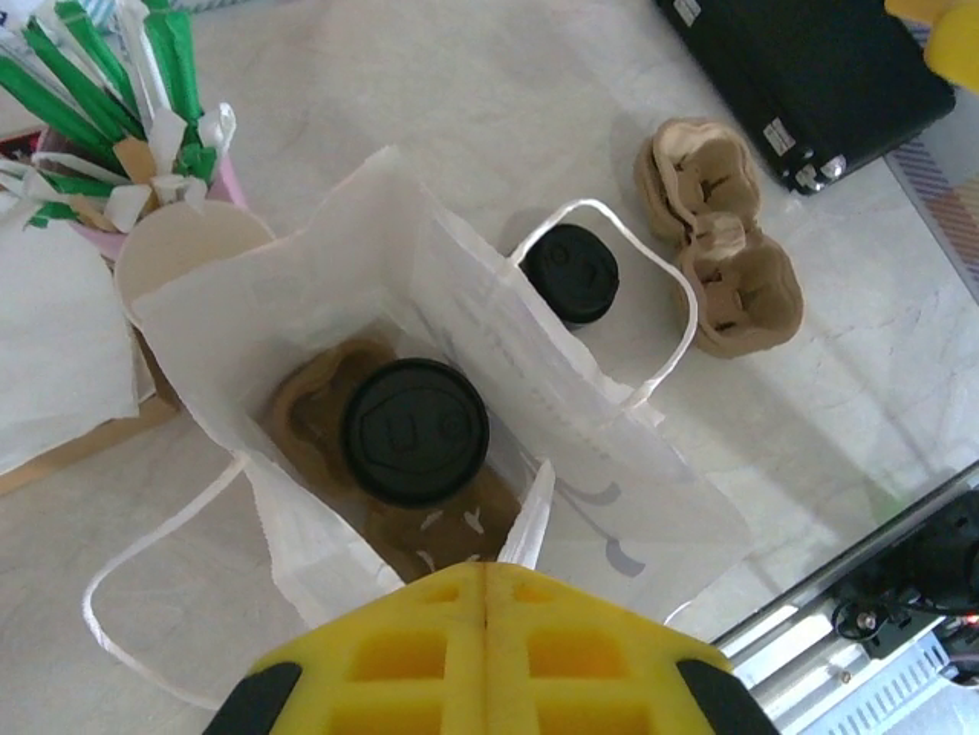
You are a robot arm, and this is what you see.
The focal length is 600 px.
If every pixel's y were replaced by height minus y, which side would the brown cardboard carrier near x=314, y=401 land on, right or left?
Left
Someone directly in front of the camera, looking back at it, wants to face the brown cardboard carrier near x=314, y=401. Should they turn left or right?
Right
